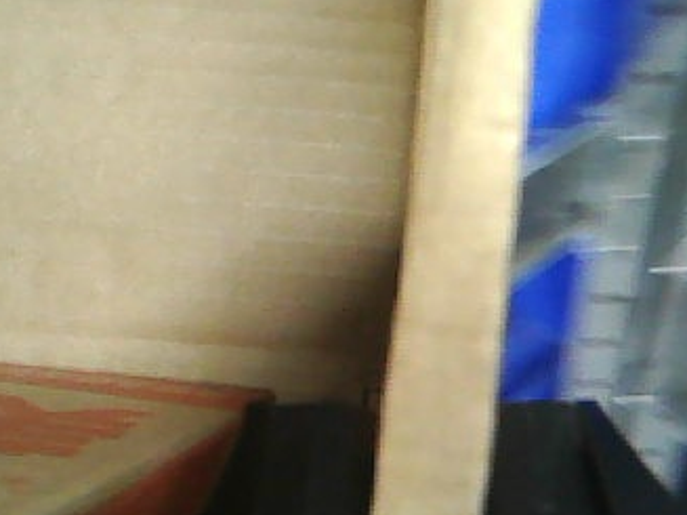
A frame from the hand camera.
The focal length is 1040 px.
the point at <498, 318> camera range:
7.9 centimeters
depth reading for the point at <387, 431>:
8.0 centimeters
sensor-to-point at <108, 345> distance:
26.7 centimeters
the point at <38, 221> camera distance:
27.2 centimeters
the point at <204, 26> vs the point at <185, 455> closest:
the point at <185, 455>
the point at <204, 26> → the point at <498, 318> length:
20.1 centimeters
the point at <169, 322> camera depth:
26.5 centimeters
